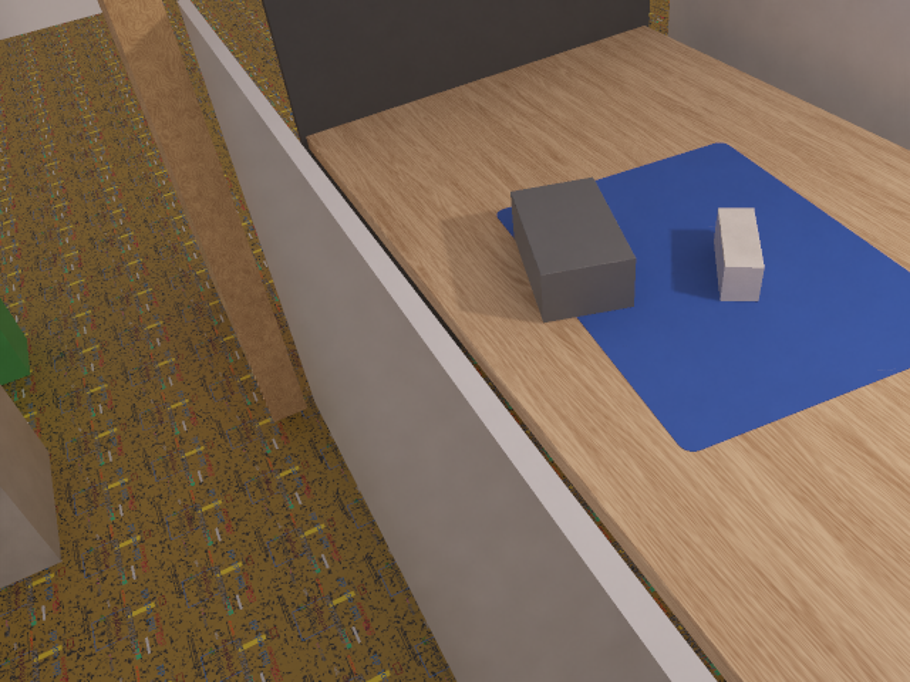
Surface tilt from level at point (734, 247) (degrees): 0
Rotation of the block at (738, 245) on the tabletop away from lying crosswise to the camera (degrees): 80
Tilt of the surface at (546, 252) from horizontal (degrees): 0
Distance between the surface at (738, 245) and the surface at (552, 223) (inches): 9.8
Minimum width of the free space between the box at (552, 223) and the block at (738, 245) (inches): 4.5
